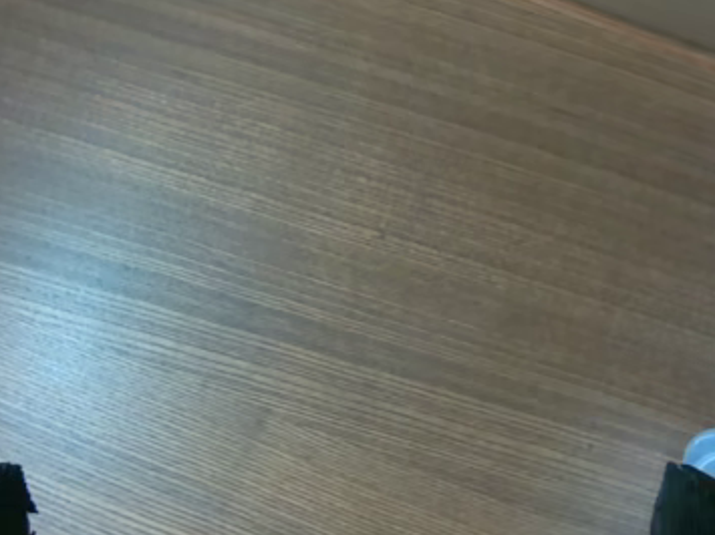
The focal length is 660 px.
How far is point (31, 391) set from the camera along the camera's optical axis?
302 millimetres

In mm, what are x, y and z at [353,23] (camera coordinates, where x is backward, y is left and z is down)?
(-375, 3, -141)

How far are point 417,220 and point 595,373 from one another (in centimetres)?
11.8

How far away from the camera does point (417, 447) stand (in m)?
0.310

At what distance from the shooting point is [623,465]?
316mm

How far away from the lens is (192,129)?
13.69 inches

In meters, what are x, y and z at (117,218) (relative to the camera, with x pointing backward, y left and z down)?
(-0.330, 0.122, -0.025)

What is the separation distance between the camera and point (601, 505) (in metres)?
0.310

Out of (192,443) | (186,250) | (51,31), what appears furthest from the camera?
(51,31)

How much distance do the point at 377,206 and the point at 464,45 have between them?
0.373 ft

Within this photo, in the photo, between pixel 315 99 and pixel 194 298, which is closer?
pixel 194 298

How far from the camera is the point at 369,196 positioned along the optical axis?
34.5 centimetres

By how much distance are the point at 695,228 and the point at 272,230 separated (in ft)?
0.748

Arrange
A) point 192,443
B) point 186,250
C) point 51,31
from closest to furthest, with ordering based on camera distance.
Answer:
point 192,443 < point 186,250 < point 51,31

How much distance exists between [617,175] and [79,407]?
0.990 ft

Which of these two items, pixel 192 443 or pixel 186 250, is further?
pixel 186 250

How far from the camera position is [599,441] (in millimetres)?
318

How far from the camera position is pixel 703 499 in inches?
3.28

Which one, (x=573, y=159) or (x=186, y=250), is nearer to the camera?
(x=186, y=250)

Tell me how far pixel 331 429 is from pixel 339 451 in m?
0.011

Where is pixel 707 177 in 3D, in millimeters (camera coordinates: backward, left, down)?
(-365, -195, -50)

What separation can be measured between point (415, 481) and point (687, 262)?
0.186m

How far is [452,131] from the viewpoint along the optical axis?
1.183 feet
